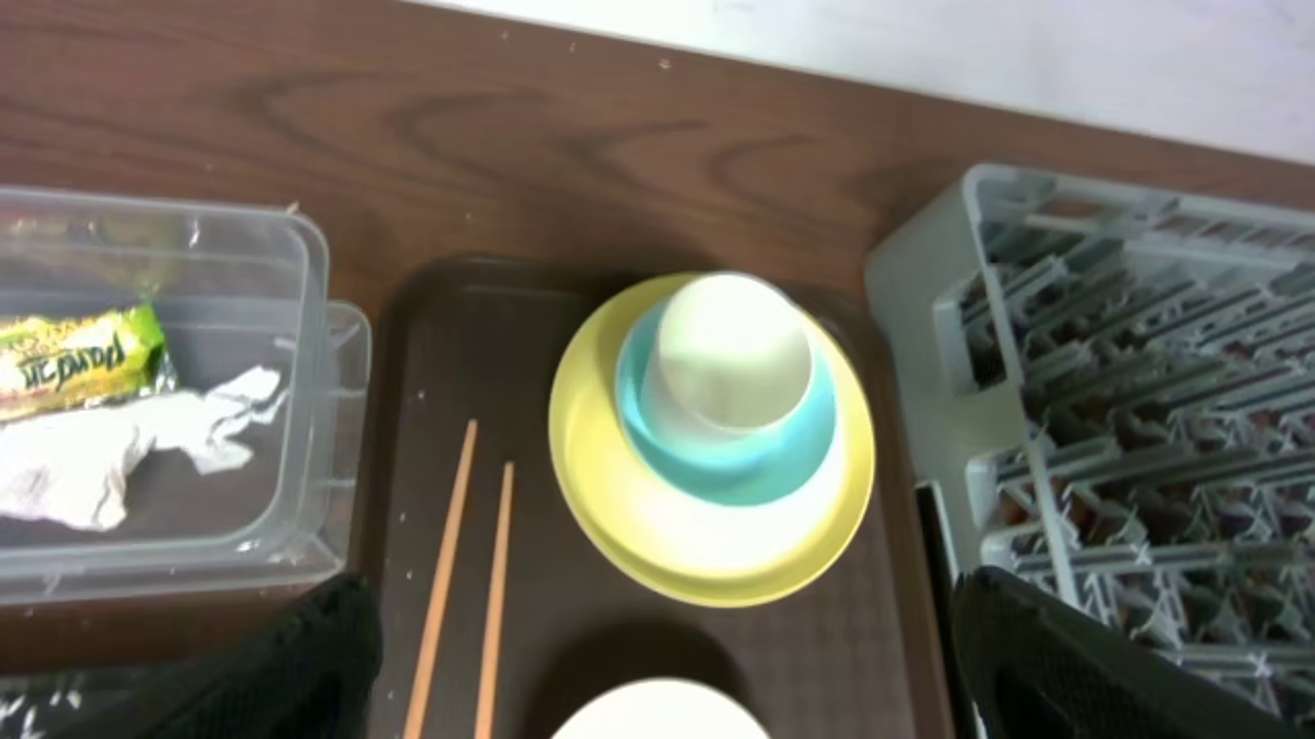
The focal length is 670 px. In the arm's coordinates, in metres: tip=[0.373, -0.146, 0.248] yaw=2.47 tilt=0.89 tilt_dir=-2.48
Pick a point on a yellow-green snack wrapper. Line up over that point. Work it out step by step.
Yellow-green snack wrapper: at (79, 362)
Spot straight below the gripper: (512, 636)
Error right in the picture ≈ -0.204 m
Error up in the picture ≈ 0.111 m
Picture right, in the arm's axes = (cos(yaw), sin(yaw)) = (cos(2.47), sin(2.47)) = (-0.783, 0.622)
Picture up, in the arm's axes = (-sin(yaw), cos(yaw)) = (-0.622, -0.783)
Move = error right · picture right + error up · picture up = -0.204 · (-0.783, 0.622) + 0.111 · (-0.622, -0.783) = (0.091, -0.214) m
Goal = tip + move = (0.373, -0.146) + (0.091, -0.214) = (0.464, -0.360) m
Distance to move = √(0.091² + (-0.214)²) = 0.233 m
Lined up before the move (within 0.02 m)? 0.233 ≥ 0.02, so no
